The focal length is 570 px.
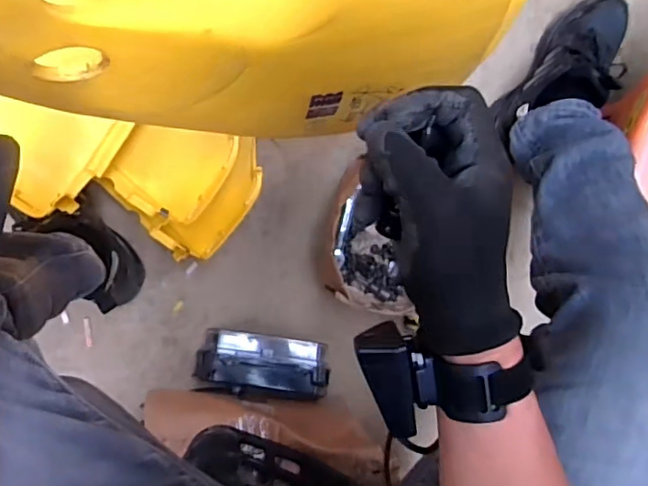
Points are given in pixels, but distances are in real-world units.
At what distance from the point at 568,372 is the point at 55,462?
0.391 meters

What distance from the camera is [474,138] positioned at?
31.0 cm

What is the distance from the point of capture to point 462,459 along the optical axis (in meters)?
0.349

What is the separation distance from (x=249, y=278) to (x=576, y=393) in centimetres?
48.6

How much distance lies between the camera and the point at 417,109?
30.9cm

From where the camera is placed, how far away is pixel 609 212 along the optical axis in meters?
0.596

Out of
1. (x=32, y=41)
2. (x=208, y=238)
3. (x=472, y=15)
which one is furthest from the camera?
(x=208, y=238)

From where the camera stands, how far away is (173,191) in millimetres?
754

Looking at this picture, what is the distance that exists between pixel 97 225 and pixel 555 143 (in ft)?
1.893

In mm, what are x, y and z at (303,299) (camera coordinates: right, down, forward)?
(-31, 83, 830)

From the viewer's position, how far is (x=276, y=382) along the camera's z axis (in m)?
0.784

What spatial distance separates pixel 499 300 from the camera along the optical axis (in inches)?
12.79

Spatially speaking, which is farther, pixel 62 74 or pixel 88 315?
pixel 88 315

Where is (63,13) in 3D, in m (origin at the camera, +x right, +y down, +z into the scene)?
(-0.137, -0.121, 0.293)

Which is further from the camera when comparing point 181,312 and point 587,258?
point 181,312

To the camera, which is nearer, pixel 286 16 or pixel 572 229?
pixel 286 16

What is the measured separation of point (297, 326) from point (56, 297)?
1.210 feet

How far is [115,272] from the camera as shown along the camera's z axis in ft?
2.299

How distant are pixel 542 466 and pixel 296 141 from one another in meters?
0.574

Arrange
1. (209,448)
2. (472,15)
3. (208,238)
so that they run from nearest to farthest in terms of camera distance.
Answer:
(472,15), (209,448), (208,238)

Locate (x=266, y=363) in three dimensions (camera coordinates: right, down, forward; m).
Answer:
(-0.081, 0.168, 0.782)

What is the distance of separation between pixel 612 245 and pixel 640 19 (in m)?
0.542

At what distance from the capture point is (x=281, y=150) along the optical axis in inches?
32.17
